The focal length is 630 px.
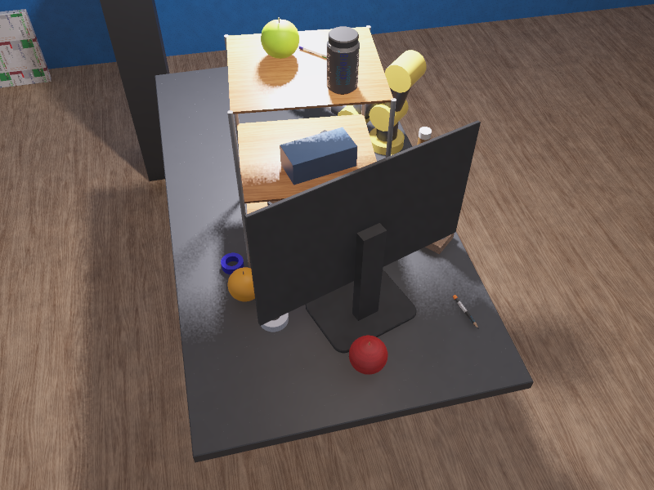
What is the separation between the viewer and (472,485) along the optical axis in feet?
6.905

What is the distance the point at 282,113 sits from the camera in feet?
6.479

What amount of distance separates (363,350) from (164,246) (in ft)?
5.639

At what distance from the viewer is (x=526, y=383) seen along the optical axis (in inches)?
52.94

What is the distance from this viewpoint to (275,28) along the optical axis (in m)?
1.260

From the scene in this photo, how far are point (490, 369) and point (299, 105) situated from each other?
2.262 ft

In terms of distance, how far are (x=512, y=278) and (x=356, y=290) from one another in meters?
1.516

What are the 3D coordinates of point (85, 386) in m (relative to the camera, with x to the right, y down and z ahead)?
(-0.896, 0.526, 2.345)

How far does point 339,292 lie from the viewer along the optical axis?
4.890 ft

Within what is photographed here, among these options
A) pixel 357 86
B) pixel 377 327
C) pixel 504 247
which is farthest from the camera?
pixel 504 247

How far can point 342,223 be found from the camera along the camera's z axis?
120.7cm

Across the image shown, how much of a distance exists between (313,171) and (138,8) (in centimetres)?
148.9

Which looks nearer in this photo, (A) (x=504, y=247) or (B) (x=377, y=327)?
(B) (x=377, y=327)

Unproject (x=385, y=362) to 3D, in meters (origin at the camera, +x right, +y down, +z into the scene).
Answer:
(0.123, 0.246, 1.325)

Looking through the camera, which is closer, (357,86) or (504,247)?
(357,86)

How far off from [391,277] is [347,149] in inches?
13.38

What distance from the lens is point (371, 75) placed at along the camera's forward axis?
1.273m

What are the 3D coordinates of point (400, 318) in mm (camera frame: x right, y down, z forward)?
(167, 167, 1442)

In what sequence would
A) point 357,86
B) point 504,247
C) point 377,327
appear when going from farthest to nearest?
point 504,247 > point 377,327 > point 357,86

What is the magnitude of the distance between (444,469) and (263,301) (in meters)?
1.229

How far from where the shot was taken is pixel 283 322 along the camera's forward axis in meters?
1.422

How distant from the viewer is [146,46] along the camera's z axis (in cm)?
258.8
